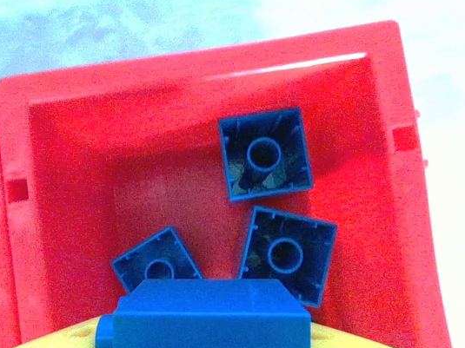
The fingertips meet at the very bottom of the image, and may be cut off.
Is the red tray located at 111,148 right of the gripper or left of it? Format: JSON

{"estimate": "left"}

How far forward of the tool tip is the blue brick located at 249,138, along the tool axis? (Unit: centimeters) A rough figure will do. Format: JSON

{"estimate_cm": 7}

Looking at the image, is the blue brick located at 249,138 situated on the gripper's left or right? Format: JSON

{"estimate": "right"}

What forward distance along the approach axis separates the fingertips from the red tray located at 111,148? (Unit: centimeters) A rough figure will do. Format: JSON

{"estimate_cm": 8}

